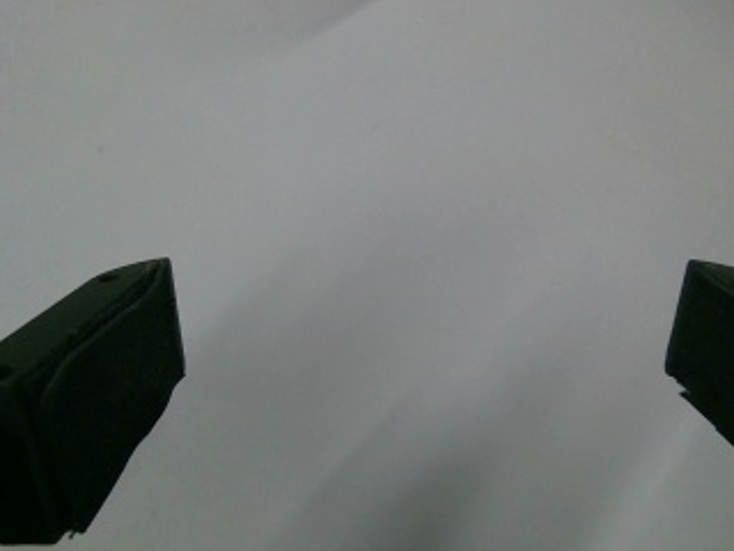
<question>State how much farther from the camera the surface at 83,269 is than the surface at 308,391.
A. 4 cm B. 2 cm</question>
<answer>B. 2 cm</answer>
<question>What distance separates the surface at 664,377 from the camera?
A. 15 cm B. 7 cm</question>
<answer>A. 15 cm</answer>
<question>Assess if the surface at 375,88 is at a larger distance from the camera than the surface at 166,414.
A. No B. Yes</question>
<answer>B. Yes</answer>
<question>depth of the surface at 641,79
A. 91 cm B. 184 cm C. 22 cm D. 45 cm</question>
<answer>C. 22 cm</answer>
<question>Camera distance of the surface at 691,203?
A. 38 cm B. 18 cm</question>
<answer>B. 18 cm</answer>
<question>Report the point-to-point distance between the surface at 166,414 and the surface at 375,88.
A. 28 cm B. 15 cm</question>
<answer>B. 15 cm</answer>
